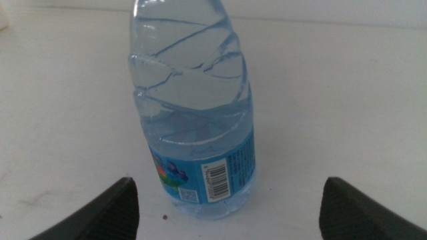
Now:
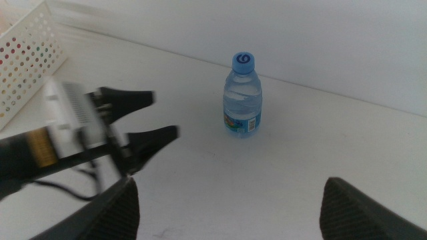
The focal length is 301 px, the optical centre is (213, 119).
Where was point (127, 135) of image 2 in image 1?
moved
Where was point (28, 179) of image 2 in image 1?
moved
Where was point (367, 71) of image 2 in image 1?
out of view
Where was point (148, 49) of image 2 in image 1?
[112, 12]
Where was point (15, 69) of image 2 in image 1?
out of view
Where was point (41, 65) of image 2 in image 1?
out of view
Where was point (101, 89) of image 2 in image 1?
moved
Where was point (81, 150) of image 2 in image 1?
moved
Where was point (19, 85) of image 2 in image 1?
out of view
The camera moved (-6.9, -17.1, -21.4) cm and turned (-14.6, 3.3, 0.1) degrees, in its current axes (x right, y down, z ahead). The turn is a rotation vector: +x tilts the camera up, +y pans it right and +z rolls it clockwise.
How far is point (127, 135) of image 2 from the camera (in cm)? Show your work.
Same point in image 1: it moved, so can't triangulate
Depth by eye ≈ 36.2 cm
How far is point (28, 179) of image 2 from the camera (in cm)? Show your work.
Same point in image 1: it moved, so can't triangulate
Depth by eye ≈ 31.9 cm
